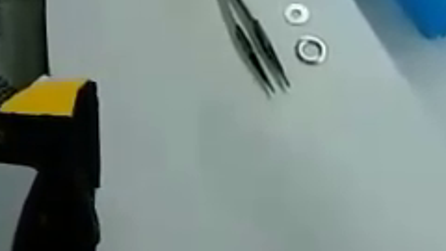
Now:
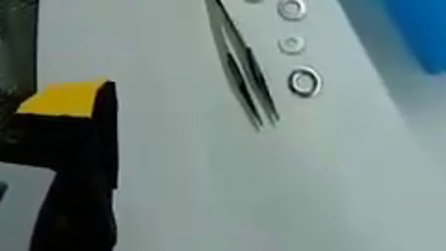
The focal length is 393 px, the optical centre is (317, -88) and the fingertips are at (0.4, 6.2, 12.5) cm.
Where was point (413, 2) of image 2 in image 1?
out of view
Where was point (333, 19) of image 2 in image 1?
out of view
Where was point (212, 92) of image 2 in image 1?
[222, 64]
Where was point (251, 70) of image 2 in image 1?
[260, 40]
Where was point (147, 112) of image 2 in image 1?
[159, 88]
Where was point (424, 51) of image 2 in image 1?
[421, 18]
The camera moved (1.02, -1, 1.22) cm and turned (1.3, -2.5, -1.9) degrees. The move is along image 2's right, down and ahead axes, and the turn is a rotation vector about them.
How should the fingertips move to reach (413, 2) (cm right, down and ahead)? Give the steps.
In image 1: out of view, so can't triangulate
Depth: about 23.5 cm
Right of the camera: about 5.9 cm
Down from the camera: about 5.6 cm
Offset = (right, down, depth) - fingertips = (5.9, 5.6, 23.5) - (0.4, 6.2, 12.5) = (5.5, -0.6, 11.0) cm
Between the fingers? no
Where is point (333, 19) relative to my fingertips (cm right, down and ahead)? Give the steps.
In image 1: out of view, so can't triangulate
Depth: about 25.8 cm
Right of the camera: about 1.1 cm
Down from the camera: about 7.2 cm
Offset = (right, down, depth) - fingertips = (1.1, 7.2, 25.8) - (0.4, 6.2, 12.5) = (0.7, 1.0, 13.3) cm
Between the fingers? no
